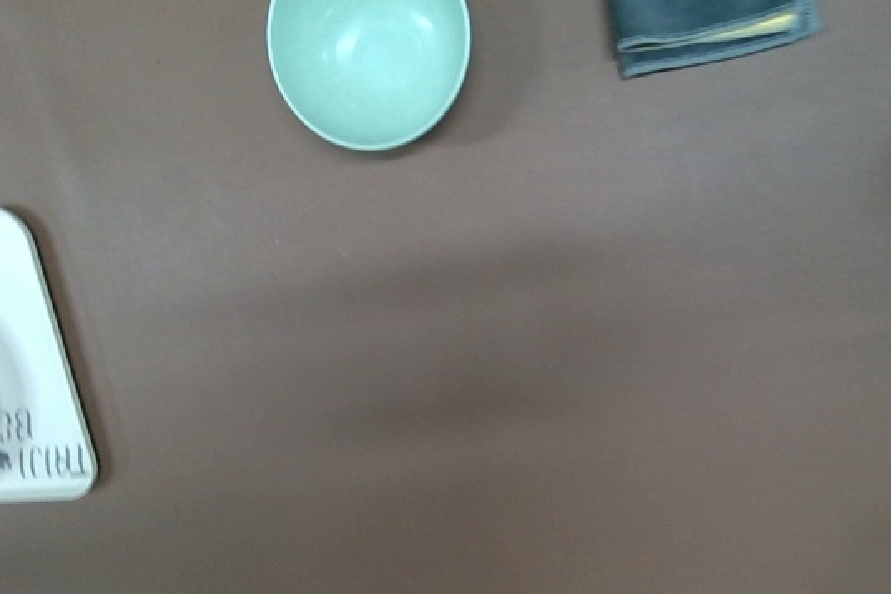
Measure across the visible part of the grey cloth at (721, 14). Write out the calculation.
Real size ~ 13.1 cm
Edges: (608, 25), (816, 5)
Size in pixels = sqrt((816 - 608)**2 + (25 - 5)**2) = 209 px
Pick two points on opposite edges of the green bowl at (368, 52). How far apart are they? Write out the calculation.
Real size ~ 13.5 cm
Edges: (270, 61), (469, 61)
Size in pixels = 469 - 270 = 199 px
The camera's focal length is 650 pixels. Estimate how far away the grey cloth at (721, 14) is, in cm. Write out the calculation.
Distance from the camera = focal length * real size / size in pixels = 650 * 13.1 / 209 = 40.7 cm
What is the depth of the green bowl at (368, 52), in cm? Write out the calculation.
Distance from the camera = focal length * real size / size in pixels = 650 * 13.5 / 199 = 44.1 cm
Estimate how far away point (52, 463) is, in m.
0.601
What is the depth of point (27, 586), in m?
0.651
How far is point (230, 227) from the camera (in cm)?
51.5
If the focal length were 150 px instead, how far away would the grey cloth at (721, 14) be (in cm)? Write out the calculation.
Distance from the camera = focal length * real size / size in pixels = 150 * 13.1 / 209 = 9.4 cm
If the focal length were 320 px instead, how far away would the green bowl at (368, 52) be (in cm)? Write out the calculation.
Distance from the camera = focal length * real size / size in pixels = 320 * 13.5 / 199 = 21.7 cm
